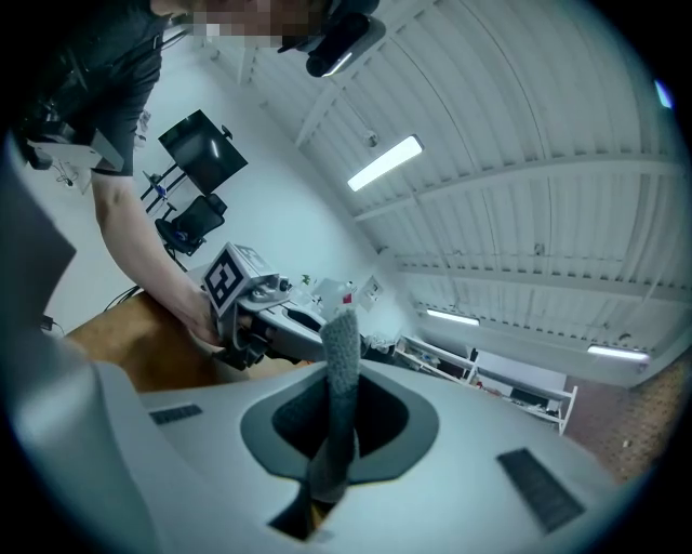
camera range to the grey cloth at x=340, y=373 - 0.081 m
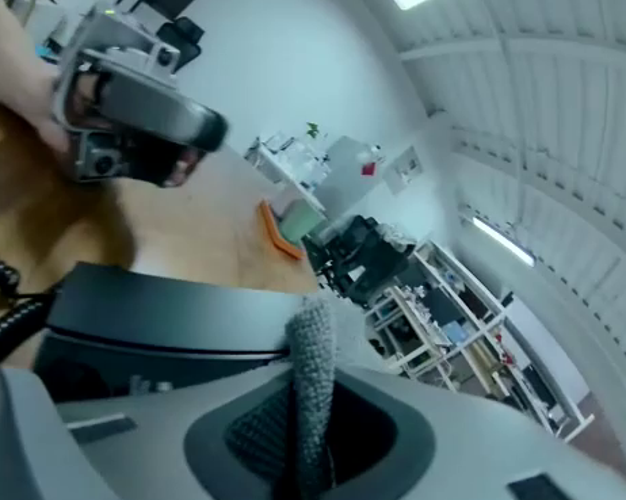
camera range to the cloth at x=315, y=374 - 0.079 m
